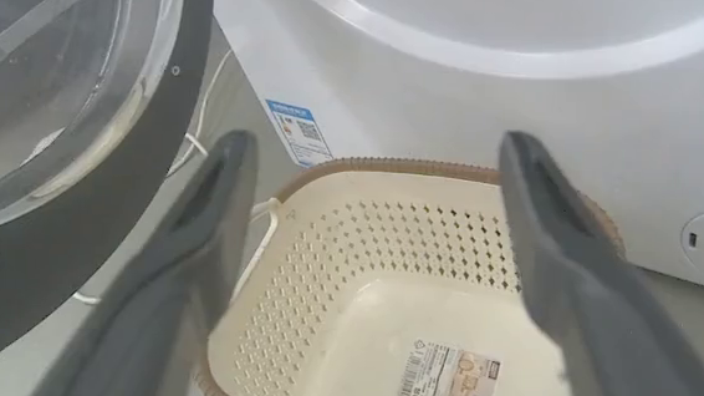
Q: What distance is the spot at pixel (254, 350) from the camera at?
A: 53.5 cm.
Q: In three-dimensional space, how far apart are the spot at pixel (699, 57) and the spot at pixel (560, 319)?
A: 32.8 cm.
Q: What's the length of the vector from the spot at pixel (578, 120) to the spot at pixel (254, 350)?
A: 32.3 cm.
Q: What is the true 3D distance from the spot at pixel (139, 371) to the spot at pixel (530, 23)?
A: 40.2 cm.
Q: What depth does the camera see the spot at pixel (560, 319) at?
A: 8.7 cm.
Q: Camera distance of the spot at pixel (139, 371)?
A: 7.1 cm.
